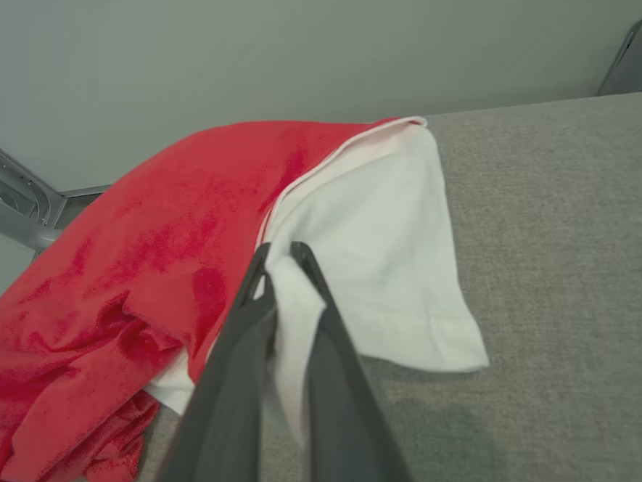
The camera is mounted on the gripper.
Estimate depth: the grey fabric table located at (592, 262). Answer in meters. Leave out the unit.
0.148
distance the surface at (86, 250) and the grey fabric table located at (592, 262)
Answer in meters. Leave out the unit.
0.224
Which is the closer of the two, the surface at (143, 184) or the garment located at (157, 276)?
garment located at (157, 276)
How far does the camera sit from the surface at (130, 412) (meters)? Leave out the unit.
0.137
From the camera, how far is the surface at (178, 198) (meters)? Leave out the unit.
0.177
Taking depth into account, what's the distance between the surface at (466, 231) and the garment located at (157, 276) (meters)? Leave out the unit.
0.139
